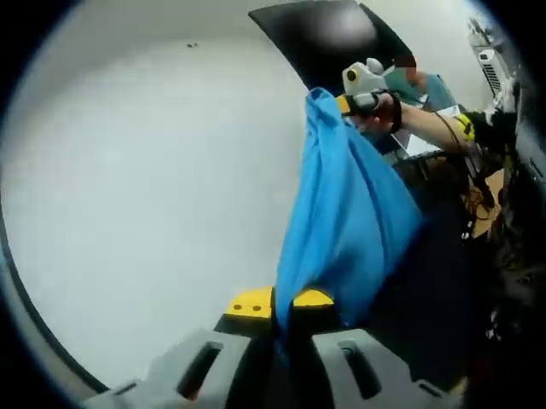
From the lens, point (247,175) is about 83 cm away.
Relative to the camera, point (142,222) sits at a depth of 50 cm.
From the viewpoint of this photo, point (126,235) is 45 cm away.
